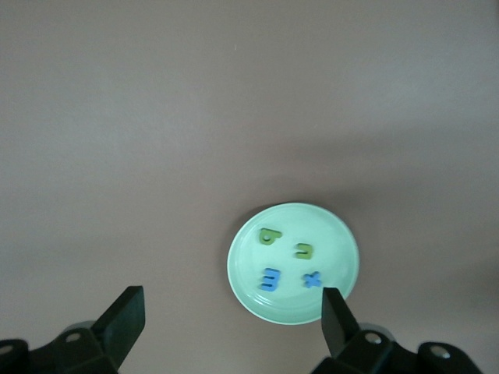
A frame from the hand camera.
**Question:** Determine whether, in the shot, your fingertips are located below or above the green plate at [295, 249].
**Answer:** Below.

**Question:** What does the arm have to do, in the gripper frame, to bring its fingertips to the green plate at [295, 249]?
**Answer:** Right 3.1 inches, down 2.3 inches, forward 12.3 inches.

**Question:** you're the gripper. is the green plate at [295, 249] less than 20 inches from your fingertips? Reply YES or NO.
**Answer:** YES.

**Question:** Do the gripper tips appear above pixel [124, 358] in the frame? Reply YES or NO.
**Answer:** YES.

